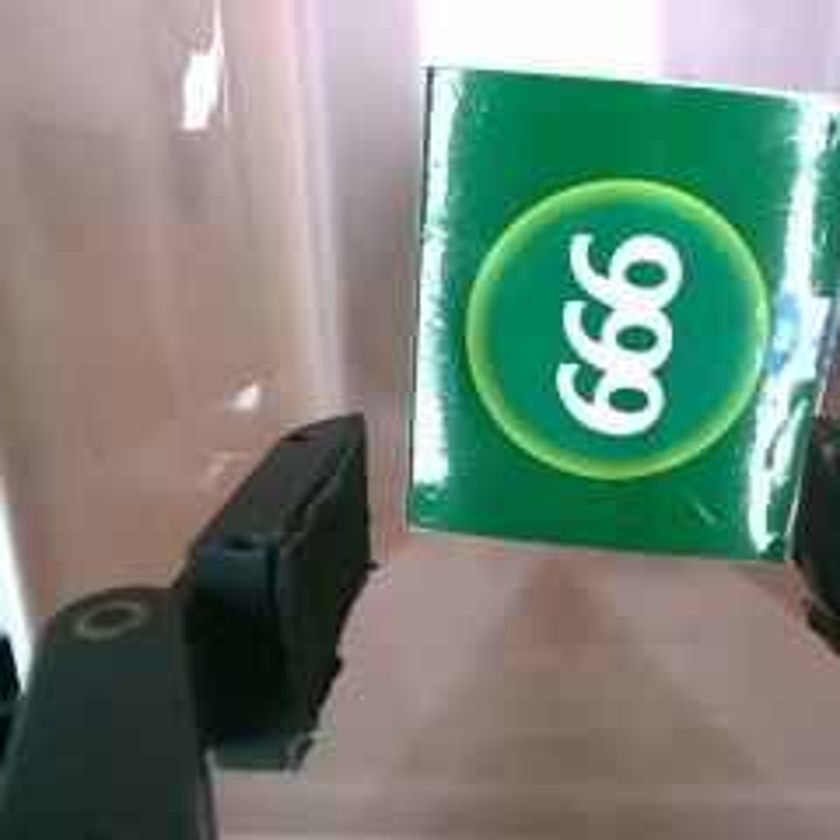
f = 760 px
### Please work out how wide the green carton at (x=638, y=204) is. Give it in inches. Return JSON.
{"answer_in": 2.8}

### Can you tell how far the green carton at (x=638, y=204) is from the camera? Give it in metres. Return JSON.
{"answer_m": 0.133}

